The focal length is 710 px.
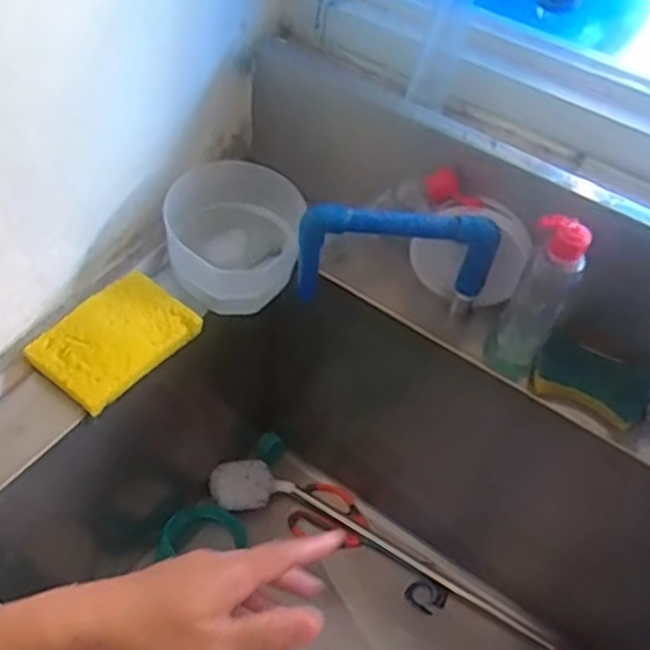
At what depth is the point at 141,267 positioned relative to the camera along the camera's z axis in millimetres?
752

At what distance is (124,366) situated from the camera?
630 millimetres

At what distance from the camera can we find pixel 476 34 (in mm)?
727

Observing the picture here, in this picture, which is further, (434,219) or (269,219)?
(269,219)

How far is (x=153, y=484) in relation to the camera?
0.987 metres

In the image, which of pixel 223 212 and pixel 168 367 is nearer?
pixel 223 212

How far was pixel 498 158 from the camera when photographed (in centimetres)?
69.3

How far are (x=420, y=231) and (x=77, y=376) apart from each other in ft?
1.103

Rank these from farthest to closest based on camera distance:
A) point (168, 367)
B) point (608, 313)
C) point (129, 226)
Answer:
point (168, 367) > point (129, 226) > point (608, 313)

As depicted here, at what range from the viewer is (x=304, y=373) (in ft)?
3.447

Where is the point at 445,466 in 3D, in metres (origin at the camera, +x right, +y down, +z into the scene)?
(0.171, 0.208, 1.037)

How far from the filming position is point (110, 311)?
66.8 centimetres

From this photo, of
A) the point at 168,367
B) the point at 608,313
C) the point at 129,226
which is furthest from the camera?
the point at 168,367

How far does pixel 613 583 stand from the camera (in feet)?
3.942

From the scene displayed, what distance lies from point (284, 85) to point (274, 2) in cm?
10.7

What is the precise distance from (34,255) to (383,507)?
0.638 meters

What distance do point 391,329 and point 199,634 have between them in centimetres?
74.1

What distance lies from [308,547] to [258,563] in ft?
0.116

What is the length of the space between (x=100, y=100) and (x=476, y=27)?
1.150 ft

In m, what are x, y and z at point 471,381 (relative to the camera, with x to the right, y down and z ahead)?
(0.204, 0.086, 1.041)

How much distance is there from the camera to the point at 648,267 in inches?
25.76

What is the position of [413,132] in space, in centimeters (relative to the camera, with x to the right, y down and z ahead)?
(7.8, -17.3, 71.1)
